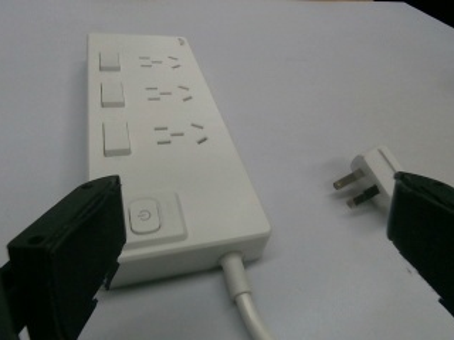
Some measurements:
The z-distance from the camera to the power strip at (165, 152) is 0.18 metres.
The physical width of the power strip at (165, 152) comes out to 0.08 metres.
